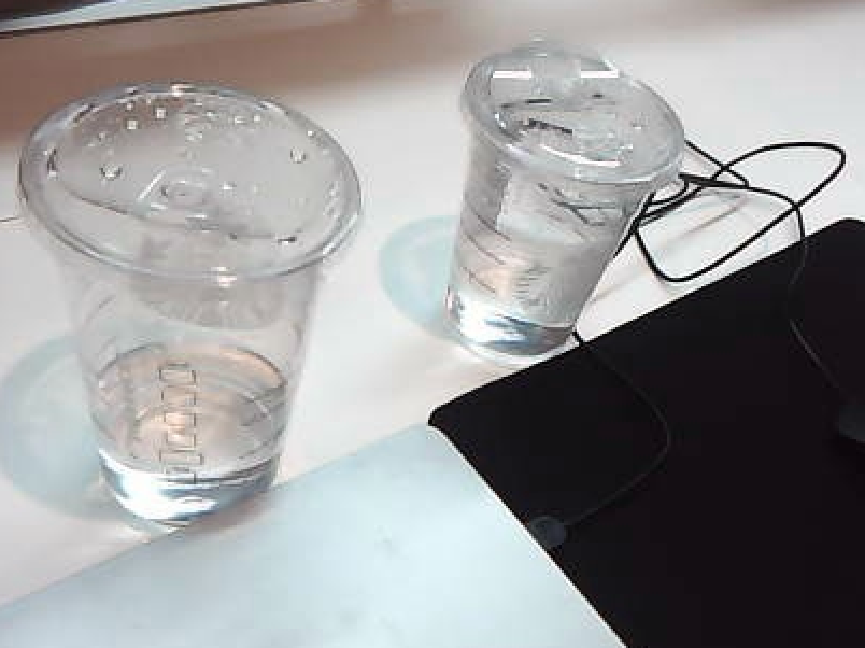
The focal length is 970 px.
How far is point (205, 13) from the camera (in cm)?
64.1
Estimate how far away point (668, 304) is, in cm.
53.7
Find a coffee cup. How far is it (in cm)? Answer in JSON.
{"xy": [188, 300], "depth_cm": 27.8}
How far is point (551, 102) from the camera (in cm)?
42.1
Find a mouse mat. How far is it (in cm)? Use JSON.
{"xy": [848, 582], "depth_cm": 42.3}
